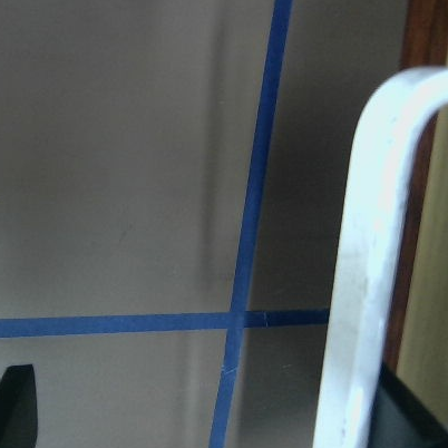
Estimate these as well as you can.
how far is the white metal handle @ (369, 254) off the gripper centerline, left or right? Estimate: 3.9cm right.
